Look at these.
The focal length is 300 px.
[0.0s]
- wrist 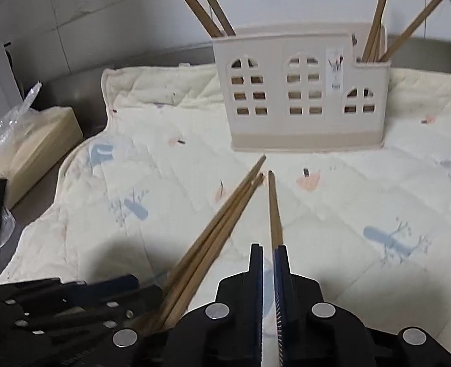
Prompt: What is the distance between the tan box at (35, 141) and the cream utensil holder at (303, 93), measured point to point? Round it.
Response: 44cm

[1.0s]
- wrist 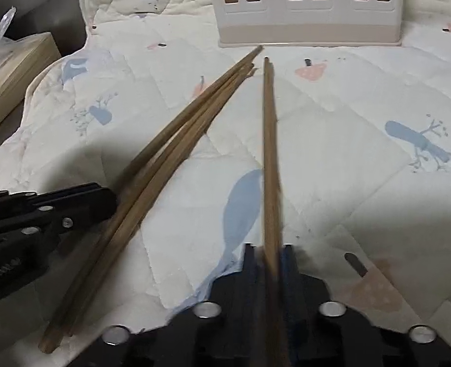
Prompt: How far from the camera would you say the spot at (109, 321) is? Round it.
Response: 12cm

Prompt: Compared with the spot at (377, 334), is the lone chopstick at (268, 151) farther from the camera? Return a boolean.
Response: True

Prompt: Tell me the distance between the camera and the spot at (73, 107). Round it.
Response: 27cm

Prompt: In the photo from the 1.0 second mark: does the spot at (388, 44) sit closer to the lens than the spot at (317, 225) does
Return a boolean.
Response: False

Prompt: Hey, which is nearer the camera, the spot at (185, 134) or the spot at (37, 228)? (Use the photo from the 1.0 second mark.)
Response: The spot at (37, 228)

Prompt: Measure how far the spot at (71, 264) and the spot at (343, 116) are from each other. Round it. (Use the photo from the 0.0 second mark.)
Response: 33cm

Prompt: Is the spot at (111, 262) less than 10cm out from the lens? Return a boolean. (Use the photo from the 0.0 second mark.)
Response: False

